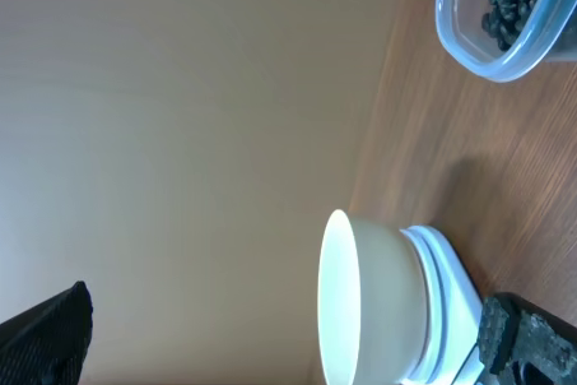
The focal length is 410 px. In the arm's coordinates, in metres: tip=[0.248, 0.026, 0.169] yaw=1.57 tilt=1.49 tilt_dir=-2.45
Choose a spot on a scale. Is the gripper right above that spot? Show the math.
Scale: at (448, 305)
Going straight down, the gripper lands: right of the image
Offset right in the image: about -0.230 m
Offset up in the image: about 0.029 m
Image right, in the arm's axes = (cos(yaw), sin(yaw)) = (cos(1.57), sin(1.57)) = (0.001, 1.000)
Image up, in the arm's axes = (-sin(yaw), cos(yaw)) = (-1.000, 0.001)
Move = offset right * image right + offset up * image up = -0.230 * (0.001, 1.000) + 0.029 * (-1.000, 0.001) = (-0.029, -0.230) m
Goal = tip + move = (0.248, 0.026) + (-0.029, -0.230) = (0.219, -0.204) m
Distance to move = sqrt((-0.029)^2 + (-0.230)^2) = 0.232 m
Lined up (within 0.02 m)? 0.232 >= 0.02, so no
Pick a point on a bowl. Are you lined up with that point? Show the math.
Bowl: at (367, 300)
Going straight down, the gripper lands: right of the image
Offset right in the image: about -0.211 m
Offset up in the image: about 0.029 m
Image right, in the arm's axes = (cos(yaw), sin(yaw)) = (cos(1.57), sin(1.57)) = (0.001, 1.000)
Image up, in the arm's axes = (-sin(yaw), cos(yaw)) = (-1.000, 0.001)
Move = offset right * image right + offset up * image up = -0.211 * (0.001, 1.000) + 0.029 * (-1.000, 0.001) = (-0.029, -0.211) m
Goal = tip + move = (0.248, 0.026) + (-0.029, -0.211) = (0.219, -0.185) m
Distance to move = sqrt((-0.029)^2 + (-0.211)^2) = 0.213 m
Lined up (within 0.02 m)? 0.213 >= 0.02, so no
